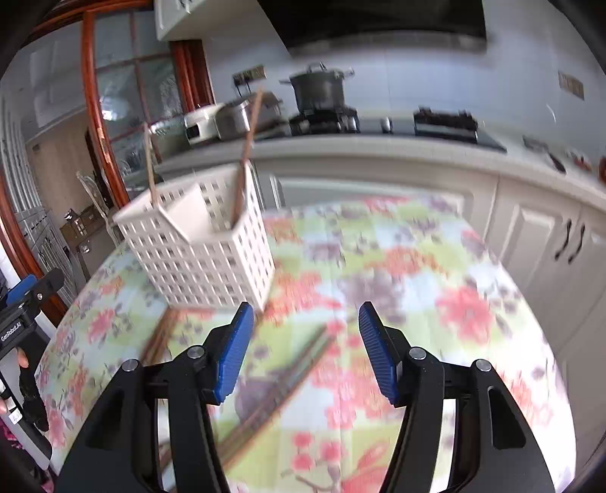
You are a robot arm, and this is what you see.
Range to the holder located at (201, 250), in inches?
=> 8.1
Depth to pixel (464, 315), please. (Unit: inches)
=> 8.1
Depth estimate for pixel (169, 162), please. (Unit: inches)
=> 40.1
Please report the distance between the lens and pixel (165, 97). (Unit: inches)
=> 44.1
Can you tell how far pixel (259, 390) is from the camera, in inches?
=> 7.2
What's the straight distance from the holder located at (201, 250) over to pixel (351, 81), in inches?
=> 43.8
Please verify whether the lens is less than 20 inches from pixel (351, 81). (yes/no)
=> No.
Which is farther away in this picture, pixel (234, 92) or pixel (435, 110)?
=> pixel (234, 92)
